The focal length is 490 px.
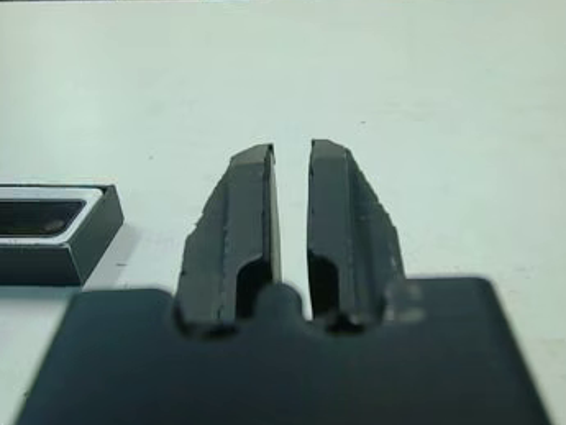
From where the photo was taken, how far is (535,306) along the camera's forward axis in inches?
7.71

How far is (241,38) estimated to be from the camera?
51.1cm

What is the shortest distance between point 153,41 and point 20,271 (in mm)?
365

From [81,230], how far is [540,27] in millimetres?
495

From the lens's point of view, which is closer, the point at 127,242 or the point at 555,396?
the point at 555,396

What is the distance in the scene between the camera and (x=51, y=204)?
23.3cm

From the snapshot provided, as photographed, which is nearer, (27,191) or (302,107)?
(27,191)

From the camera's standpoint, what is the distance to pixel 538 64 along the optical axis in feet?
1.331

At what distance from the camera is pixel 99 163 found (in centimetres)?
30.4

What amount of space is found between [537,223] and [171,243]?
7.02 inches

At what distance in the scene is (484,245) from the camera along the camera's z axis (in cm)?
22.7

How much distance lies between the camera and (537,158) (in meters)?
0.286

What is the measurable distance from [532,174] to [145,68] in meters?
0.340

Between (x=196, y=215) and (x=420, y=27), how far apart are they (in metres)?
0.380

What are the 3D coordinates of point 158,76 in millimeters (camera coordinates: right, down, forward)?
(-111, -121, 428)

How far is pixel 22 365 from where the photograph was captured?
186 millimetres

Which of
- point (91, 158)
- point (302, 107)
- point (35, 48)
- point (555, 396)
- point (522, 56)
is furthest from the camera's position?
point (35, 48)

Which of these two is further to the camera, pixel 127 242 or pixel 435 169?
pixel 435 169

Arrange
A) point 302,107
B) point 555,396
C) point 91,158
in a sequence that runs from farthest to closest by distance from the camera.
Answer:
point 302,107 → point 91,158 → point 555,396

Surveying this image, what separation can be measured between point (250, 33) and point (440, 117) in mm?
271

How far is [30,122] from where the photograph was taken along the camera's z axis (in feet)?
1.184

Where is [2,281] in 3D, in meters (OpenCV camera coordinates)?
(-0.123, 0.030, 0.219)

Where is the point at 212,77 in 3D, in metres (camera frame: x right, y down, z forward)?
(-0.061, -0.117, 0.417)
